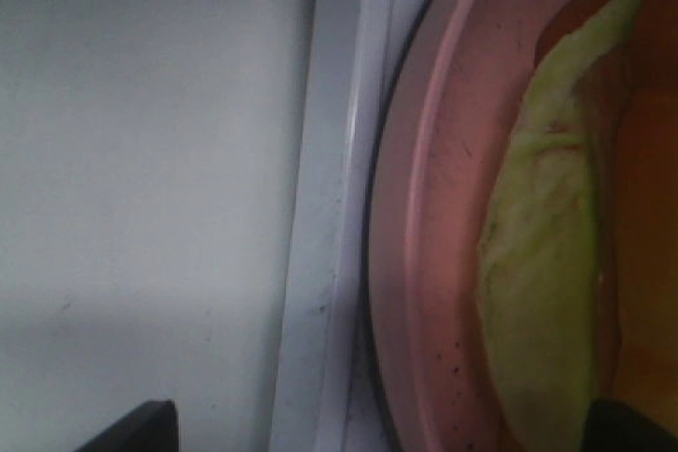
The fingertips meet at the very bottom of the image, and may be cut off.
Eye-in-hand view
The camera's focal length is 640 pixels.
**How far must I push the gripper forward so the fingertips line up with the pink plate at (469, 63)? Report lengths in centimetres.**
6.9 cm or so.

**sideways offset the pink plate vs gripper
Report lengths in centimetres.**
Something like 2.3 cm right.

